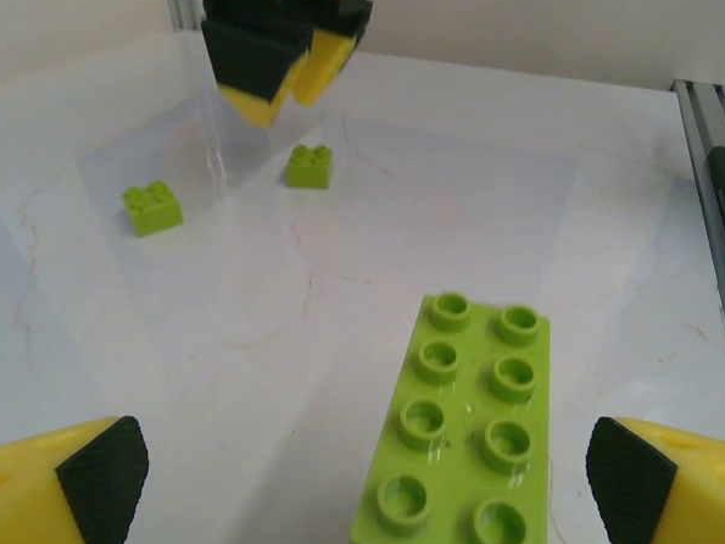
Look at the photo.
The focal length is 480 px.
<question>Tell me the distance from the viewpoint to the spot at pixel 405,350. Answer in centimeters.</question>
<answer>24.9 centimeters</answer>
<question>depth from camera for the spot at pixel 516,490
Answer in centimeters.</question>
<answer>8.4 centimeters</answer>
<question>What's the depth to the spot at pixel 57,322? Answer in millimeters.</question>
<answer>261 millimeters</answer>
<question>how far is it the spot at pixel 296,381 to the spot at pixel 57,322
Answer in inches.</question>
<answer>5.5 inches</answer>
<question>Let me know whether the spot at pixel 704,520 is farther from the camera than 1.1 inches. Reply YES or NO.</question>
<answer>YES</answer>
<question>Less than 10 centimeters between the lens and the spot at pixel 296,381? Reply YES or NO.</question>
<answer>NO</answer>
